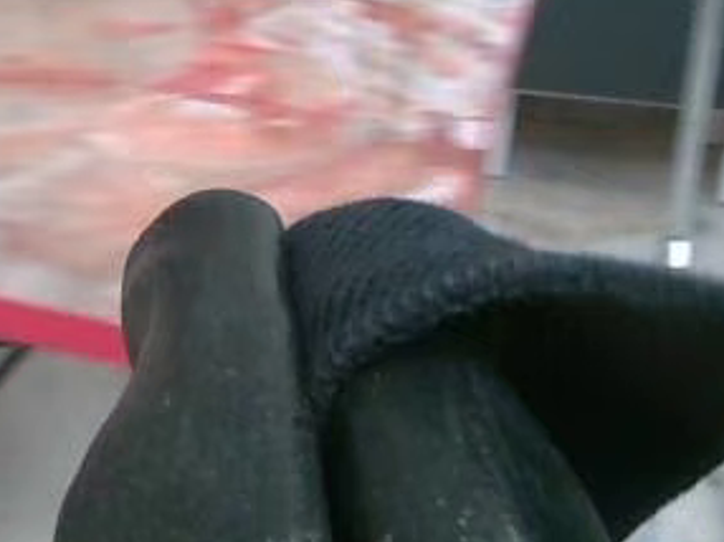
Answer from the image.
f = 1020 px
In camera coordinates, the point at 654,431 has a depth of 0.081 meters.
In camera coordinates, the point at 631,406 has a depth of 0.079 meters.
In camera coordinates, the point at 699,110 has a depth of 1.026 meters.
